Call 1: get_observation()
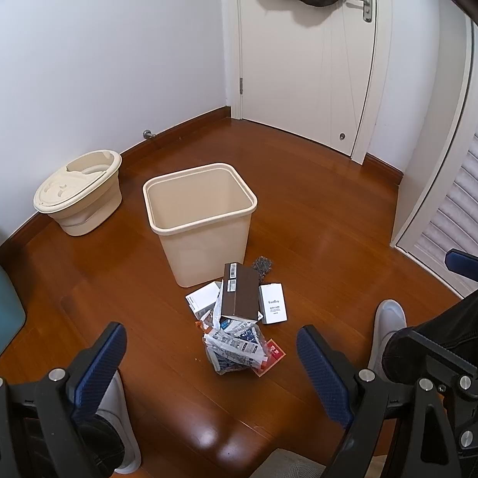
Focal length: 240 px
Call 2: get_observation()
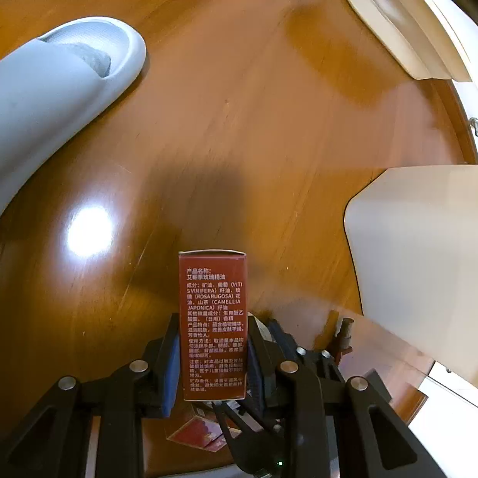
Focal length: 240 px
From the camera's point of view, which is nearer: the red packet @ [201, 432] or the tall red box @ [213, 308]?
tall red box
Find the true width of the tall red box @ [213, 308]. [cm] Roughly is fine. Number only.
3
